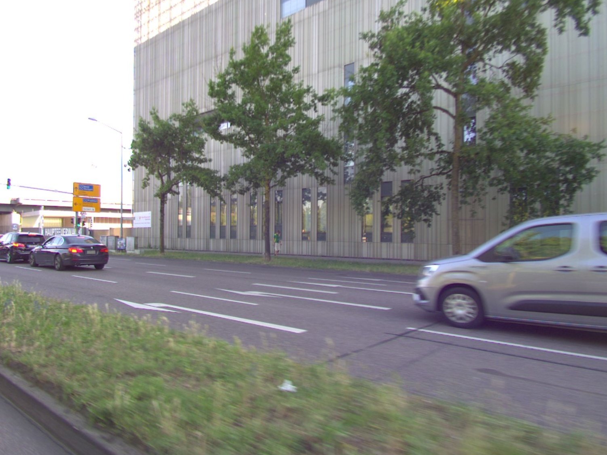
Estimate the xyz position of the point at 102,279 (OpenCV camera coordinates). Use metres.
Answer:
(-6.64, 1.69, 12.79)

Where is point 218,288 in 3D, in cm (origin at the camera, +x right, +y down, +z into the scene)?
(-234, 166, 1099)

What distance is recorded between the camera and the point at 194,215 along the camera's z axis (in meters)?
36.1

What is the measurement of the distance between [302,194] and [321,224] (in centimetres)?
262

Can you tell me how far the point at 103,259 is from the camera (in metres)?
15.7

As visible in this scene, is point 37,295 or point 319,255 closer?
point 37,295

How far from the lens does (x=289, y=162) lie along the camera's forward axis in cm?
2311

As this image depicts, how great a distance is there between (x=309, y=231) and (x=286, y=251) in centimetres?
249

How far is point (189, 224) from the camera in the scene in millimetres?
36765

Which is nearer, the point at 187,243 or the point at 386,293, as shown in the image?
the point at 386,293

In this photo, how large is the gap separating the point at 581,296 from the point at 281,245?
24963 mm

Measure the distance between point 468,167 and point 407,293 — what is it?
10.6m

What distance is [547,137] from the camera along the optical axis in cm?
1311

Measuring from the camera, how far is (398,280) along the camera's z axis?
1522 cm

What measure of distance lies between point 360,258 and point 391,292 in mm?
15012

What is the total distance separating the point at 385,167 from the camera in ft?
54.2

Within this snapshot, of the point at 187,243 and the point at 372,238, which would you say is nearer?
the point at 372,238

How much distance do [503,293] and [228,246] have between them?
28758mm

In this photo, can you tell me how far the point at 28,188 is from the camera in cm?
3156

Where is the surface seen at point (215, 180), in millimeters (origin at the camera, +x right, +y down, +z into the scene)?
(-6326, -3259, 28378)

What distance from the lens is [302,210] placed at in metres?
29.2

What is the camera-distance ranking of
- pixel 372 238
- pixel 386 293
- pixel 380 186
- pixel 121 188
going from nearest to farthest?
pixel 386 293 → pixel 380 186 → pixel 372 238 → pixel 121 188

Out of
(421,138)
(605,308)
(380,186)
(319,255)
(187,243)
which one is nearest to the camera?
(605,308)
